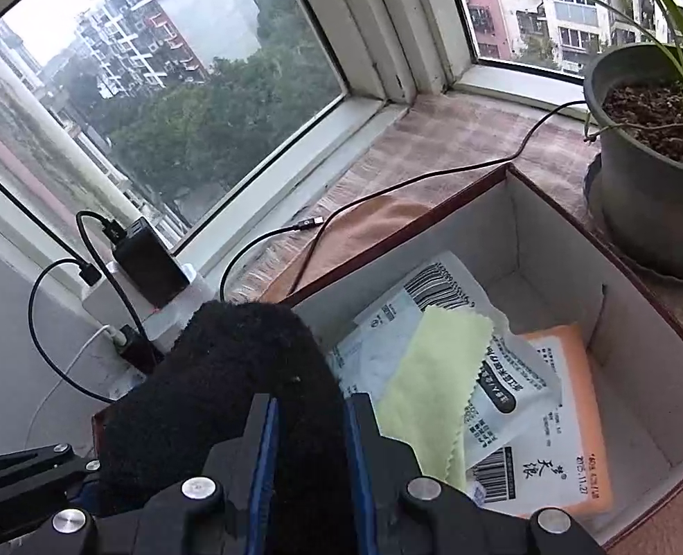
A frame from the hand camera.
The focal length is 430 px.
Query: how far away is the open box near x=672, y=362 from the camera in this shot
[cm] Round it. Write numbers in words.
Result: sixteen centimetres
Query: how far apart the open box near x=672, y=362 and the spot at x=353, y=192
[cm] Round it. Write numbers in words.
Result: thirty-three centimetres
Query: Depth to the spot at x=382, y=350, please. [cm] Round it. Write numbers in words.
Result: twenty-three centimetres
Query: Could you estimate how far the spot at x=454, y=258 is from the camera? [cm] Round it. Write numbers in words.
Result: twenty-four centimetres
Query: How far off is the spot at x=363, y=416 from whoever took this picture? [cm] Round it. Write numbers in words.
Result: eleven centimetres
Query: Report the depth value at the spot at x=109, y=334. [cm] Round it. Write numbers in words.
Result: thirty-one centimetres
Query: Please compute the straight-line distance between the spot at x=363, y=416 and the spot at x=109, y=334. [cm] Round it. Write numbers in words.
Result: twenty-eight centimetres
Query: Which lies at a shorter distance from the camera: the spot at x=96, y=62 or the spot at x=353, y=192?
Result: the spot at x=96, y=62
